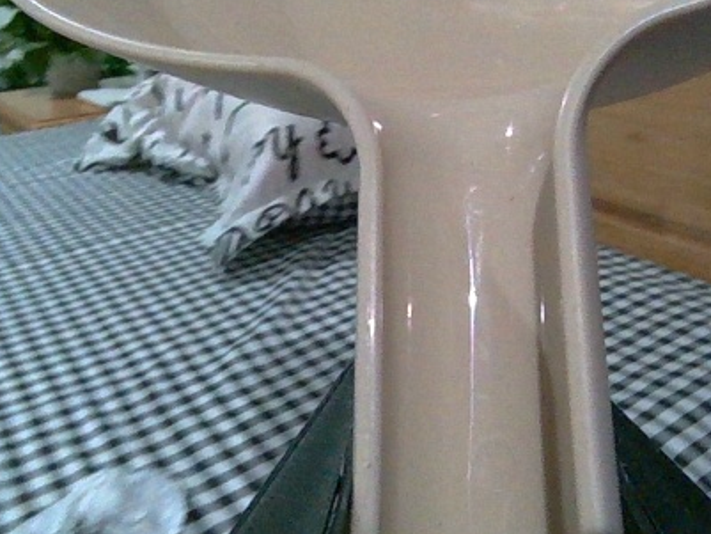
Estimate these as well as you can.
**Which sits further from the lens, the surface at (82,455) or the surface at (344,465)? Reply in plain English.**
The surface at (82,455) is further away.

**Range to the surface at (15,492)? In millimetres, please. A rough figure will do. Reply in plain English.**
About 460 mm from the camera.

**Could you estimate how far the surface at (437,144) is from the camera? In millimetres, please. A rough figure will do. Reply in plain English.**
Somewhere near 103 mm.

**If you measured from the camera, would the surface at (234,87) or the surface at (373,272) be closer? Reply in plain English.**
The surface at (373,272), it seems.

